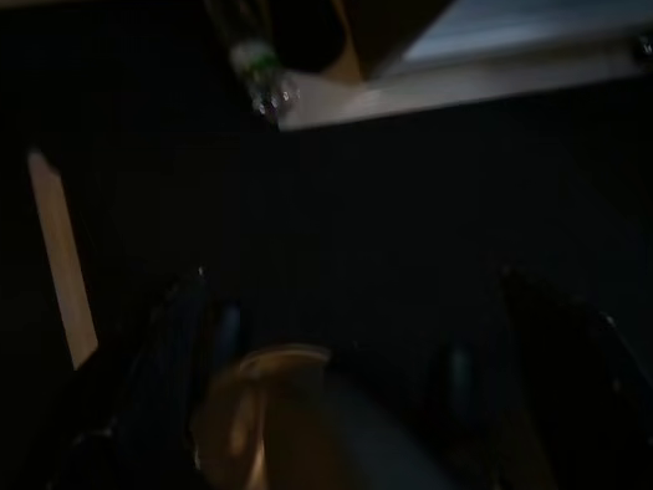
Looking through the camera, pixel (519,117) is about 83cm away.
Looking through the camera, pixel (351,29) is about 74cm away.
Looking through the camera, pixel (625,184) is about 86cm away.
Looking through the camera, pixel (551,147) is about 84cm away.
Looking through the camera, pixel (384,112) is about 77cm away.
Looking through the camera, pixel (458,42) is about 70cm away.
